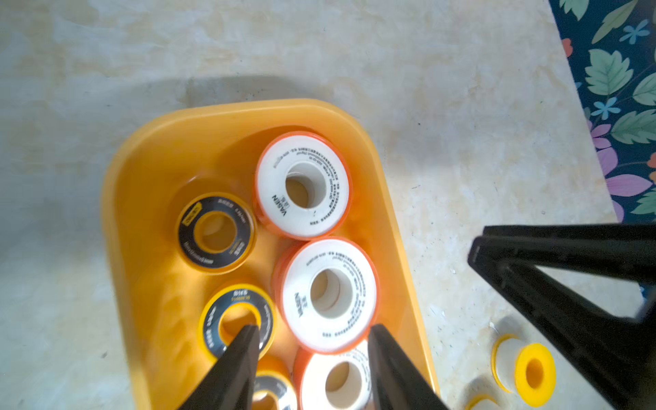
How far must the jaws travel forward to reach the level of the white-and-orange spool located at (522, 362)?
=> 0.080 meters
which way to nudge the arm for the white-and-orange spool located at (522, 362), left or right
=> right
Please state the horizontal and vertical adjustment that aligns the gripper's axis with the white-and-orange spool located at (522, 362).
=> right: 0.213 meters / down: 0.154 meters
